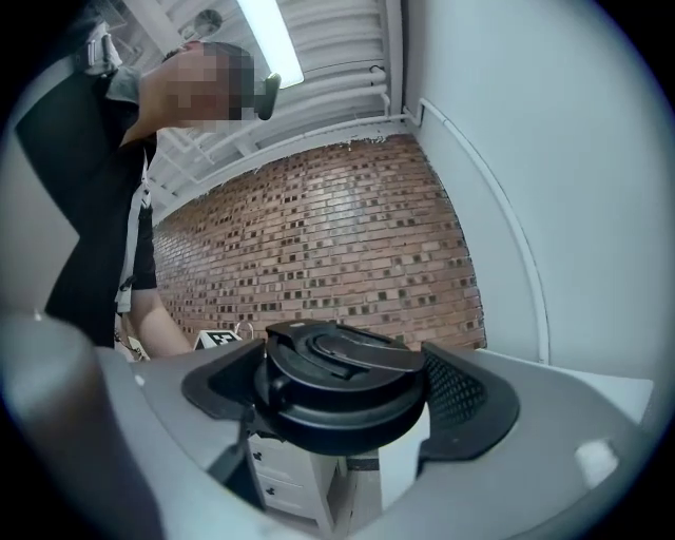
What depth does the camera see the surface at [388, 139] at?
113.0 centimeters.
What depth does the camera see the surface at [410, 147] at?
107.0 centimeters.
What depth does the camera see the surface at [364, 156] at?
111.0 centimeters.
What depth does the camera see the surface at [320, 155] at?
119.8 centimeters.
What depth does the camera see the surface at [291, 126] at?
133.6 centimeters.
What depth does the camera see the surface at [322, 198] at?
106.0 centimeters.
